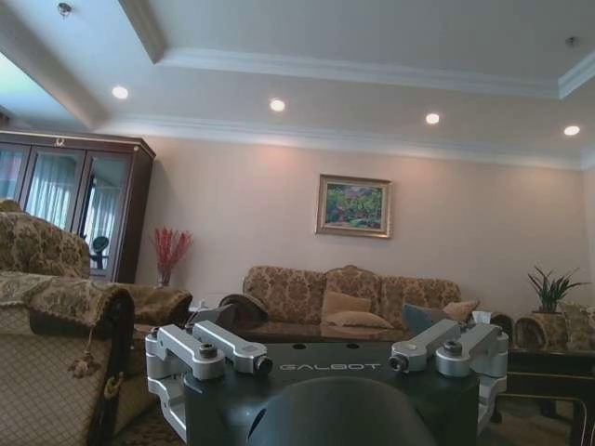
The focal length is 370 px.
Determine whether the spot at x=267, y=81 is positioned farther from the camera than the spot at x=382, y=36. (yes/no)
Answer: Yes.
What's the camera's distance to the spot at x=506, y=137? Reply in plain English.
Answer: The z-distance from the camera to the spot at x=506, y=137 is 3.87 metres.
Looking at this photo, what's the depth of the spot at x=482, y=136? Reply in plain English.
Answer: The spot at x=482, y=136 sits 3.88 metres from the camera.
